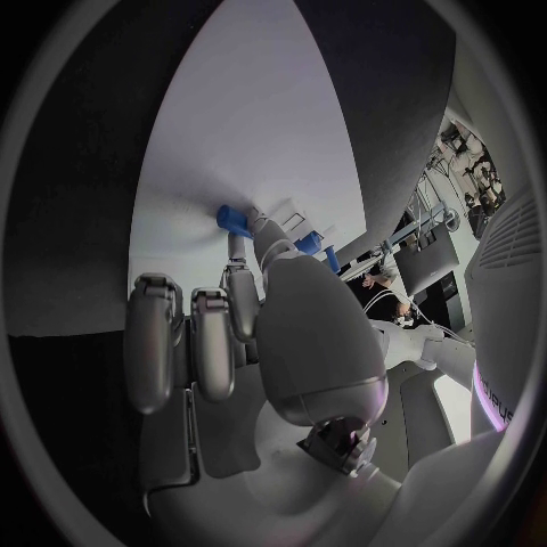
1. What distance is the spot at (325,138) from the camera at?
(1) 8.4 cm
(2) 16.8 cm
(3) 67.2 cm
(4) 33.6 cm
(1)
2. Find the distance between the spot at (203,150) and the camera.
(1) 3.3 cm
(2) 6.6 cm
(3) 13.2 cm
(2)
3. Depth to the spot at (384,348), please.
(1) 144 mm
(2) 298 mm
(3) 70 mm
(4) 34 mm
(2)
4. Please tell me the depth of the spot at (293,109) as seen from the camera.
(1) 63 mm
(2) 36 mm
(1)
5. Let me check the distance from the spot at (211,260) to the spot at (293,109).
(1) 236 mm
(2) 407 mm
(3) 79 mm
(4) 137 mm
(4)
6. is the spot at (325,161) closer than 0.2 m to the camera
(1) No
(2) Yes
(2)
